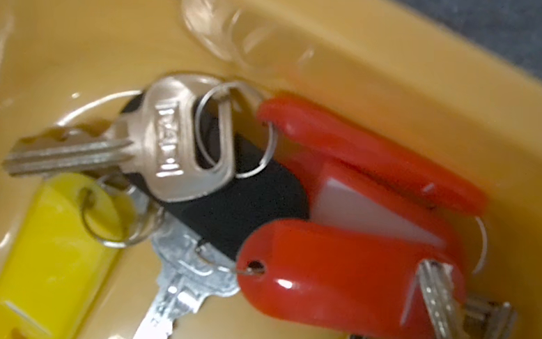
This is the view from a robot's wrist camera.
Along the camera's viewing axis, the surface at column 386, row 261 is 92 millimetres out.
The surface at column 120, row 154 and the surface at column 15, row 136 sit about 26 millimetres from each other.
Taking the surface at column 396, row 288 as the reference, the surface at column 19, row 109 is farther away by 21 millimetres.
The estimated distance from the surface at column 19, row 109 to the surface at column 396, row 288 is 87 millimetres.
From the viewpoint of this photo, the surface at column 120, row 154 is 105 millimetres away.
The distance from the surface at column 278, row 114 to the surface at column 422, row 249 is 39 millimetres.
